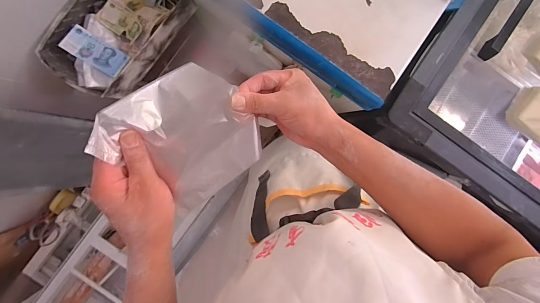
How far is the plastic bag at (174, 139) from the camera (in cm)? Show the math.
Opposite edges: (111, 164), (234, 85)
True size ≈ 17.9 cm
Size in pixels = √((234 − 111)² + (164 − 85)²) = 146 px
Focal length ≈ 290 px
Distance = focal length × true size / size in pixels = 290 × 17.9 / 146 = 35.6 cm
